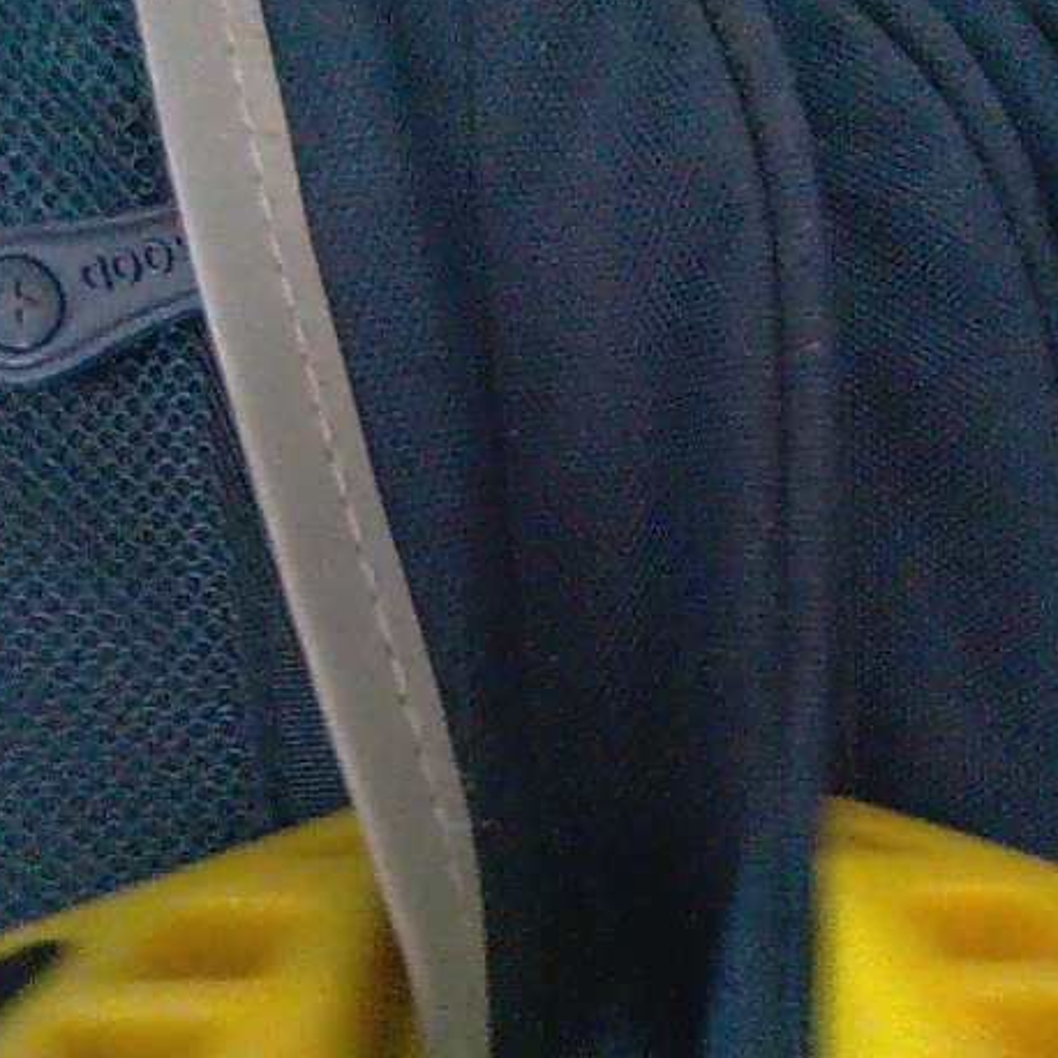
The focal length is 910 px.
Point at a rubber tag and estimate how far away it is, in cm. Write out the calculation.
Location: (68, 296)
Edge pixels: (46, 228), (84, 361)
Apparent size = √((84 - 46)² + (361 - 228)²) = 138 px
Real size ≈ 1.5 cm
Distance = focal length × real size / apparent size = 910 × 1.5 / 138 = 9.9 cm
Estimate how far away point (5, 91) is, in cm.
9.4
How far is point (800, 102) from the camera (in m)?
0.103
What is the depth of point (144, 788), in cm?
9.3
